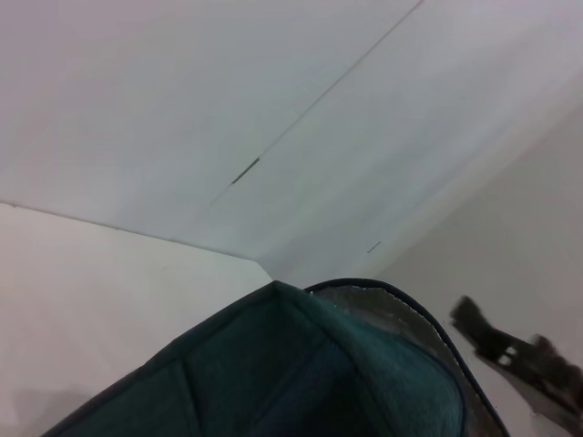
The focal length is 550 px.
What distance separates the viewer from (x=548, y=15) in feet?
2.79

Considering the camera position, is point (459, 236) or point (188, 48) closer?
point (188, 48)

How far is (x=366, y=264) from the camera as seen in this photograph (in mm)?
1447

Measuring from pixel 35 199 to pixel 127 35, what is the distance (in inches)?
6.51

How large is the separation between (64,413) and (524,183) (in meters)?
1.51

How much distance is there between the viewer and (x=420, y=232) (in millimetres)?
1570

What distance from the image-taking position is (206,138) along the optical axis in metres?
0.54

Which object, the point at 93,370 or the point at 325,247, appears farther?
the point at 325,247

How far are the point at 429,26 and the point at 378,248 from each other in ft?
2.62

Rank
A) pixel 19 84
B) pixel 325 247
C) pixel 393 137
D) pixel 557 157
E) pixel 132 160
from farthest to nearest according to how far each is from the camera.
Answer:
pixel 557 157 → pixel 325 247 → pixel 393 137 → pixel 132 160 → pixel 19 84

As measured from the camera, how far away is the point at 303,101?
596 mm

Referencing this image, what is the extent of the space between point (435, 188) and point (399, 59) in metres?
0.65

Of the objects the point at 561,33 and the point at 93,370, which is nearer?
the point at 93,370

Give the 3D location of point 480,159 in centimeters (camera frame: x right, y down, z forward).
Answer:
(46.1, -14.6, 132.3)

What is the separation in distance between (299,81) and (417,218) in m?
0.90

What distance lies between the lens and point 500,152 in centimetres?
139.0

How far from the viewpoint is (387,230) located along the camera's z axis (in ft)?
4.26

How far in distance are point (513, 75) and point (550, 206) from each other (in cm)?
72.3

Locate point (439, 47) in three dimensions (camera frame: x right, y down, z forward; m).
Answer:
(0.193, -0.219, 0.703)

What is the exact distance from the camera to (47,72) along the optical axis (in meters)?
0.37

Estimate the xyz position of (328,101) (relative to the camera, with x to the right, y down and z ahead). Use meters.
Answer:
(0.048, -0.136, 0.631)

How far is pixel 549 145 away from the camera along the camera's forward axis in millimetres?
1580

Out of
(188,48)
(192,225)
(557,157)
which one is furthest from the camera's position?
(557,157)
